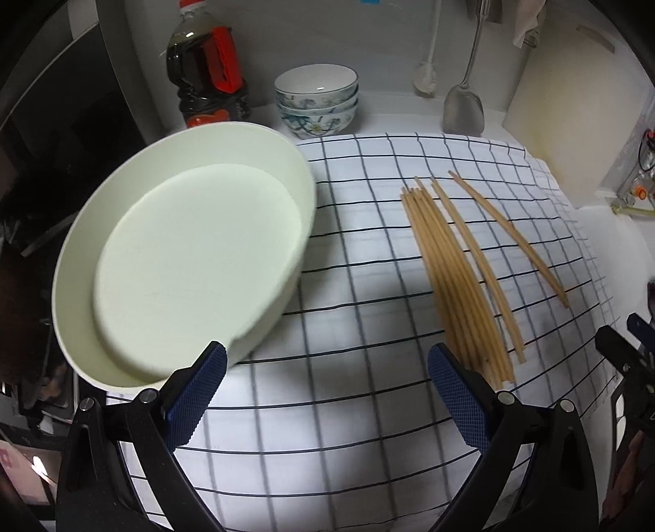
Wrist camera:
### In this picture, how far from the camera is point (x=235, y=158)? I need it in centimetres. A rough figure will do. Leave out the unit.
26

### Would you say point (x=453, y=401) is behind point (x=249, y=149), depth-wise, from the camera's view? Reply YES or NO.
NO.

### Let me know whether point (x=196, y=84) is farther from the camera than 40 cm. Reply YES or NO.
NO.

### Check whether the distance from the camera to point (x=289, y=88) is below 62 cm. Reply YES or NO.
YES.

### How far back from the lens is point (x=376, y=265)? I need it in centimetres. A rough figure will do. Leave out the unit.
23

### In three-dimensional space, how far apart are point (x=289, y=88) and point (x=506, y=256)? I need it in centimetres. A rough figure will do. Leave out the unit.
35

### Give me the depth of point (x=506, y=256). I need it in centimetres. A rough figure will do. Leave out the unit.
24

